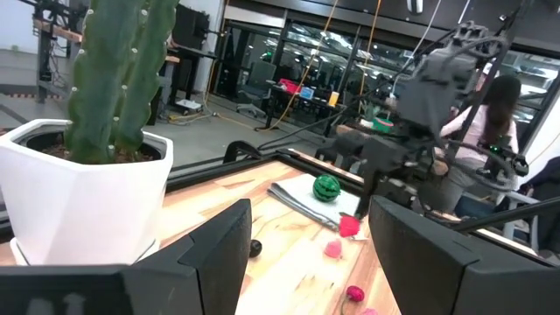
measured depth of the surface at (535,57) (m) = 3.76
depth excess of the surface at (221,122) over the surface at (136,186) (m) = 4.30
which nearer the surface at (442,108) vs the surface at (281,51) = surface at (442,108)
